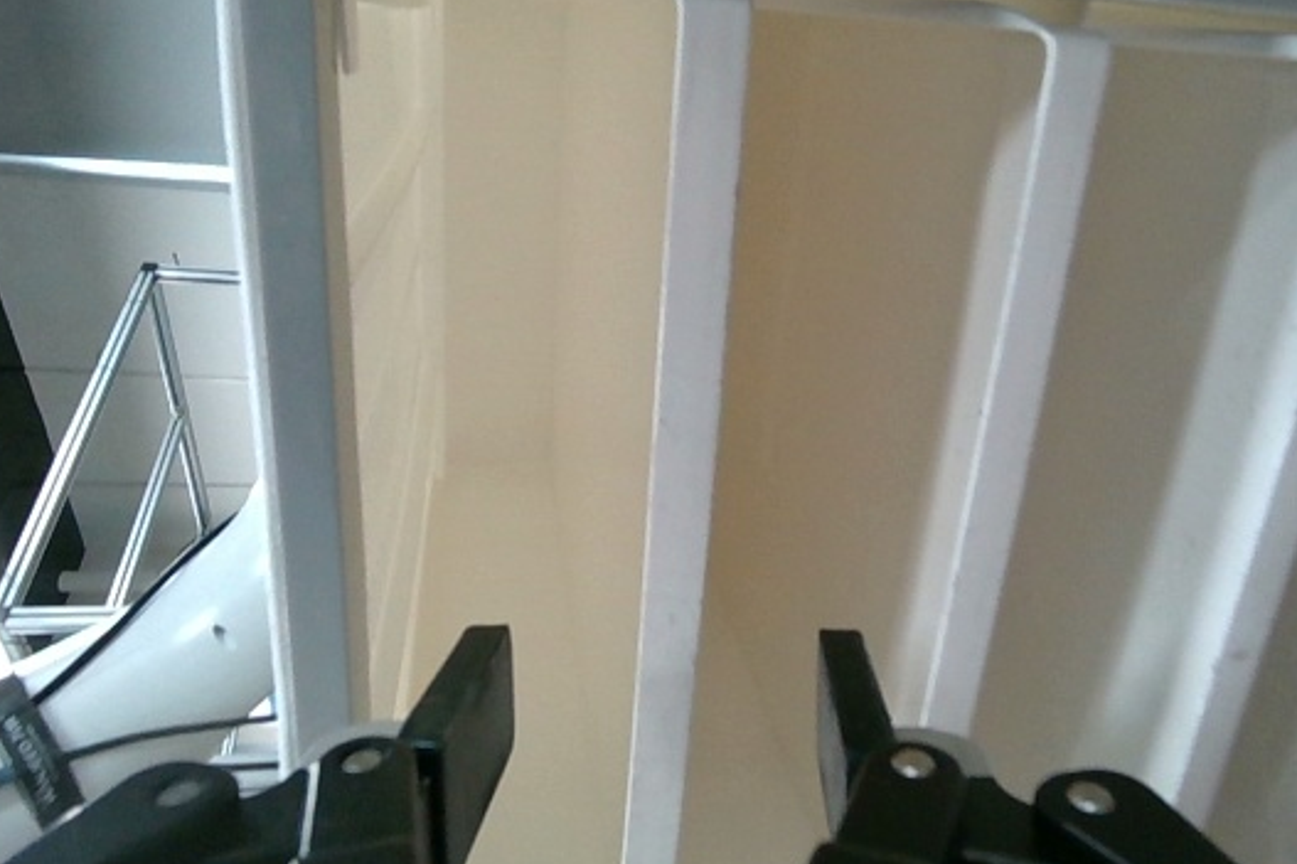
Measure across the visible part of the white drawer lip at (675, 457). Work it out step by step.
Actual size ~ 1.1 cm
Opposite edges: (651, 456), (715, 460)
Apparent size = sqrt((715 - 651)**2 + (460 - 456)**2) = 64 px
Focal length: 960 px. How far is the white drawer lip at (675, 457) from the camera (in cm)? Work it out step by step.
Distance from the camera = focal length * actual size / apparent size = 960 * 1.1 / 64 = 16.5 cm
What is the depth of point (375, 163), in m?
0.236
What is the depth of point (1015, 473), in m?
0.191
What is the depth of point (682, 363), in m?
0.164
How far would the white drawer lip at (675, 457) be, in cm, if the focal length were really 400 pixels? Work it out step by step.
Distance from the camera = focal length * actual size / apparent size = 400 * 1.1 / 64 = 6.9 cm
